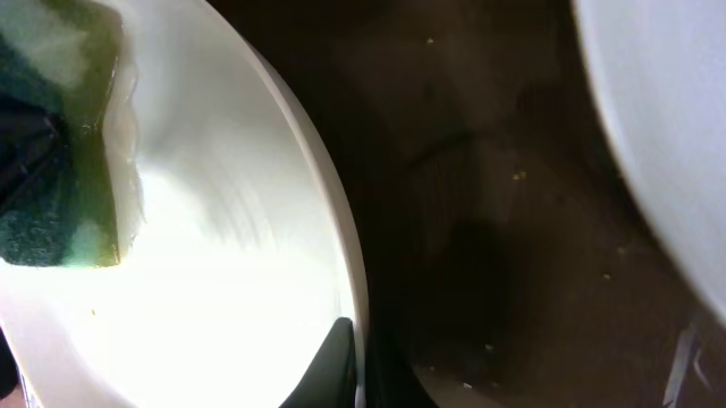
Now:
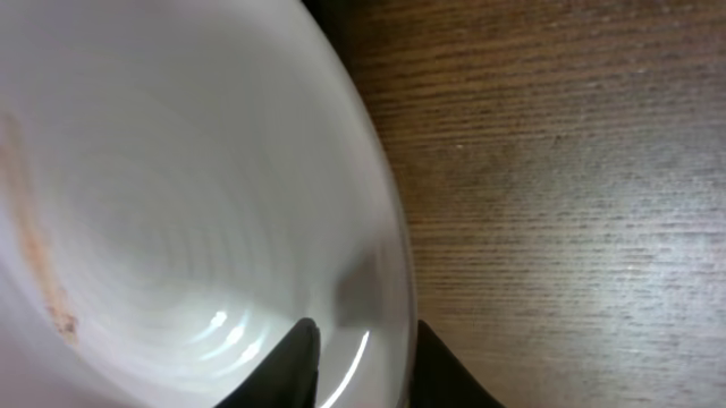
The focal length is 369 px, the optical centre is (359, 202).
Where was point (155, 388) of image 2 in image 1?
out of view
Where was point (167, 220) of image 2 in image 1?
out of view
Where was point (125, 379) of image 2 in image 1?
out of view
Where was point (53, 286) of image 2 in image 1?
out of view
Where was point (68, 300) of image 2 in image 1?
out of view
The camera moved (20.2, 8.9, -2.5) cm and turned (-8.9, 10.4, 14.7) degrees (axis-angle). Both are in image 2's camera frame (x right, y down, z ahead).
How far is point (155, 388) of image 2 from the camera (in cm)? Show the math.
Match in image 1: out of view, so can't triangulate
Depth by eye ≈ 13.9 cm
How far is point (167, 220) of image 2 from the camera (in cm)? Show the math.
Match in image 1: out of view, so can't triangulate
Depth by eye ≈ 12.8 cm
